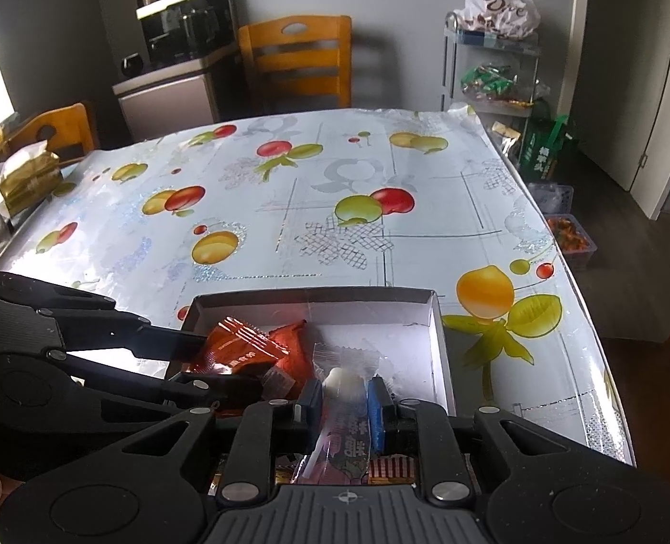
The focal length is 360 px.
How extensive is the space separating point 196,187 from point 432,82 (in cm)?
120.2

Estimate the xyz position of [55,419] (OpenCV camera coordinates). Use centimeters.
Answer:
(-8.2, 4.0, 7.3)

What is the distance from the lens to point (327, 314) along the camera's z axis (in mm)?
281

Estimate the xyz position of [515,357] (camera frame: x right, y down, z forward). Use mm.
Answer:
(140, 65, 246)

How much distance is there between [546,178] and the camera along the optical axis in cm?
131.2

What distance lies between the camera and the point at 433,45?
117.2 centimetres

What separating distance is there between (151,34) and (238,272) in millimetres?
1407

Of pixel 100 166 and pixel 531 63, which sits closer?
pixel 100 166

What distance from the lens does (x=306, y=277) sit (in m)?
0.332

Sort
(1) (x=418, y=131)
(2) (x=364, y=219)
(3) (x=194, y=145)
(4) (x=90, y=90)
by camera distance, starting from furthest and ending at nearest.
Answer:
(4) (x=90, y=90), (3) (x=194, y=145), (1) (x=418, y=131), (2) (x=364, y=219)

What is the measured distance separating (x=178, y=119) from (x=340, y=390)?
1294mm

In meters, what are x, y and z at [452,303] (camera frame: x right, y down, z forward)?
(0.101, 0.026, 0.294)

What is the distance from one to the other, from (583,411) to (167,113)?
1.385 meters

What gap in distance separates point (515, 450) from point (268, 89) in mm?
1479

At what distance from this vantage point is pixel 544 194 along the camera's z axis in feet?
4.392

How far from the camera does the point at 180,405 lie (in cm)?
12.6

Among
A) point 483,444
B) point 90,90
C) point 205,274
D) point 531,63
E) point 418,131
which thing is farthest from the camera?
point 90,90

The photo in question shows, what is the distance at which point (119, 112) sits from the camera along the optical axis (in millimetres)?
1153

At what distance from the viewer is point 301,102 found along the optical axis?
1.309 m

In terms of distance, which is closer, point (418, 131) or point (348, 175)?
point (348, 175)

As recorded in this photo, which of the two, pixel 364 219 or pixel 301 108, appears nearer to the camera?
pixel 364 219

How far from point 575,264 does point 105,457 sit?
5.195ft

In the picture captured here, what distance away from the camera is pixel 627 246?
4.459 feet
